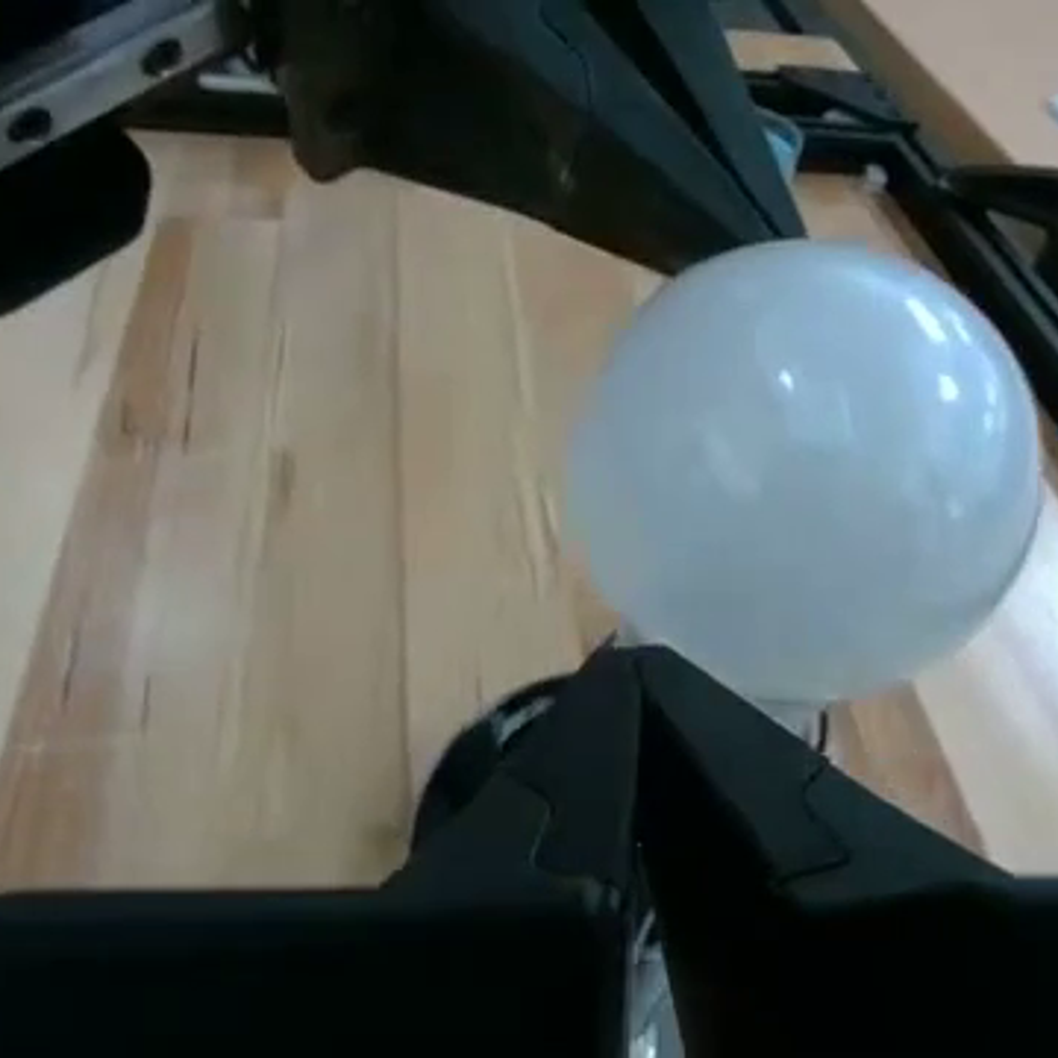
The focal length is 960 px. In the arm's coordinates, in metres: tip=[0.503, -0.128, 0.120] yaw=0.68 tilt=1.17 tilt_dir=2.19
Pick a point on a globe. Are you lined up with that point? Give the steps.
Globe: pixel (800, 471)
Going straight down, the gripper lands at: (526, 1034)
Gap right in the picture ≈ 0.016 m
Gap up in the picture ≈ 0.019 m
Picture right, in the arm's axes = (cos(yaw), sin(yaw)) = (cos(0.68), sin(0.68)) = (0.778, 0.629)
Picture up, in the arm's axes = (-sin(yaw), cos(yaw)) = (-0.629, 0.778)
Move = gap right · picture right + gap up · picture up = 0.016 · (0.778, 0.629) + 0.019 · (-0.629, 0.778) = (0.000, 0.025) m
Target = tip + move = (0.503, -0.128) + (0.000, 0.025) = (0.503, -0.103) m
Length of the move = √(0.000² + 0.025²) = 0.025 m
Lined up (within 0.02 m)? 0.025 ≥ 0.02, so no
